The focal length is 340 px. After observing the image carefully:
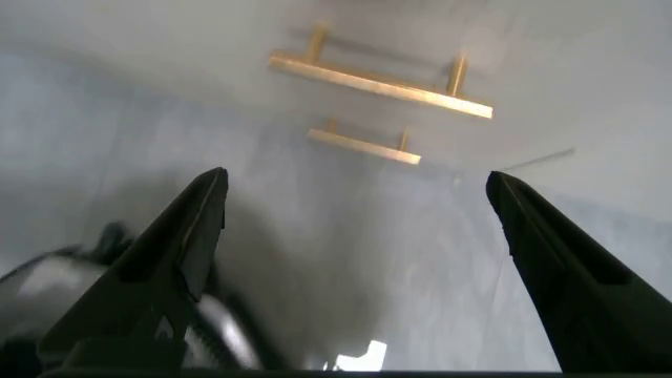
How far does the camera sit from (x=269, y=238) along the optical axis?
66.4 centimetres

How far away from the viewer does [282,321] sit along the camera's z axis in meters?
0.669

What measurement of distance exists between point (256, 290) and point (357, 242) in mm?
220

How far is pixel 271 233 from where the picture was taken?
66.3 centimetres

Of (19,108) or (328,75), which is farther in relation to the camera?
(19,108)

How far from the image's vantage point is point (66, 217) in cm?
67.9

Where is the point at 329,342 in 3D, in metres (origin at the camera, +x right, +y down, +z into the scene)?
(-0.009, 0.300, 0.659)

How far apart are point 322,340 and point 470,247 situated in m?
0.332

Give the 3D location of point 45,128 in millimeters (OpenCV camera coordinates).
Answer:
(-578, -117, 685)

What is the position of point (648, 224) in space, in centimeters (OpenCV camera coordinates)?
(55.5, 6.6, 60.1)

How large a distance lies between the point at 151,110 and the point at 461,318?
71.0cm

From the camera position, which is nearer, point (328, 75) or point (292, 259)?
point (328, 75)

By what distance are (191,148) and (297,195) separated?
0.739 ft

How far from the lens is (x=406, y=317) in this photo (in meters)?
0.648

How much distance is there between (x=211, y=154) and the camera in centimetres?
66.1

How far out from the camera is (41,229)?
68.0 centimetres

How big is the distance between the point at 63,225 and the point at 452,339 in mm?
786

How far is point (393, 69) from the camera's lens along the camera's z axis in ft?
0.826

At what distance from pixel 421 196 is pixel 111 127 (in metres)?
0.615

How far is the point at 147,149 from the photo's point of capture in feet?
2.197

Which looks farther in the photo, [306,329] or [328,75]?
[306,329]
